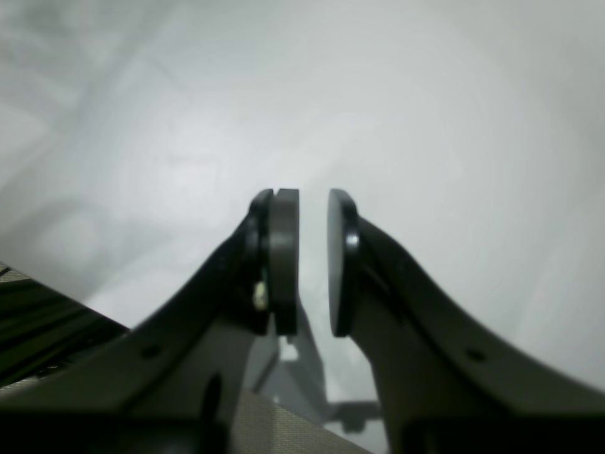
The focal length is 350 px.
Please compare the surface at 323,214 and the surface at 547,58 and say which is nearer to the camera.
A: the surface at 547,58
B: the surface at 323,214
B
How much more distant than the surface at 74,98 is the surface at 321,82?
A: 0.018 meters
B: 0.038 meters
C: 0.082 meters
B
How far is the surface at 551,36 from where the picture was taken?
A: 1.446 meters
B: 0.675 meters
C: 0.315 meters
C
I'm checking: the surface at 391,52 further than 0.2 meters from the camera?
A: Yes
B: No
A
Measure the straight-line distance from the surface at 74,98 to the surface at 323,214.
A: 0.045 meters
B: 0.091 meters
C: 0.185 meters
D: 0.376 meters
C
